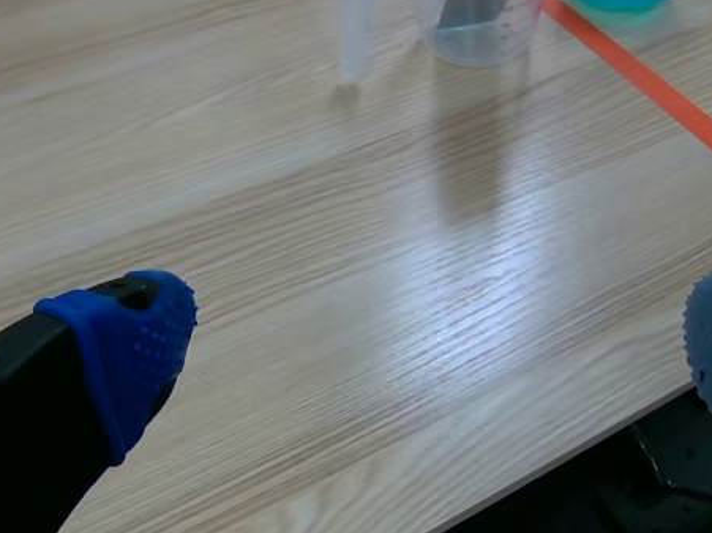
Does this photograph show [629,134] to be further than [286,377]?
Yes

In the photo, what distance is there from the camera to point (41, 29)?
446 mm

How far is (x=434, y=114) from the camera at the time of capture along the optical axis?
1.213 feet

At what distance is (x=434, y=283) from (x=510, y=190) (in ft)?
0.244

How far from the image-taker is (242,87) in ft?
1.297

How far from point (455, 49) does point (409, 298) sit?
0.593 ft

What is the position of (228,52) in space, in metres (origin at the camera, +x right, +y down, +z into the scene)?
(-0.085, -0.143, 0.418)

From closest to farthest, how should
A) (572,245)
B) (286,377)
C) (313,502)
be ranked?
(313,502), (286,377), (572,245)

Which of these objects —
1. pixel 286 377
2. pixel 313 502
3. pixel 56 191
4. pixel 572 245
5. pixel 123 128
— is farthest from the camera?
pixel 123 128

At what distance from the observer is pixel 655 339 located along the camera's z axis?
274 millimetres

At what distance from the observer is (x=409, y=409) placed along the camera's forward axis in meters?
0.261

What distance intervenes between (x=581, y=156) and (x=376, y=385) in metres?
0.179

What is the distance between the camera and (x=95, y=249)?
0.323 m

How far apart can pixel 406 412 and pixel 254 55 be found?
0.877 ft

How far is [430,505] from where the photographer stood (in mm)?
238

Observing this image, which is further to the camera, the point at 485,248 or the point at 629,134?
the point at 629,134

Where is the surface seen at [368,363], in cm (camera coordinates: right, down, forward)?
(0.6, 4.3, 27.5)

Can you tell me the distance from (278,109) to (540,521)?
13.28 inches

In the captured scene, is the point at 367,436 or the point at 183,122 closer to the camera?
the point at 367,436

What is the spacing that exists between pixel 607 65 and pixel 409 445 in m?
0.280

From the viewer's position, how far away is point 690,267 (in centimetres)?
29.5

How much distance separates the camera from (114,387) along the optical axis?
90mm

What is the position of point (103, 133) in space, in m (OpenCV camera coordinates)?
(-0.150, -0.079, 0.376)
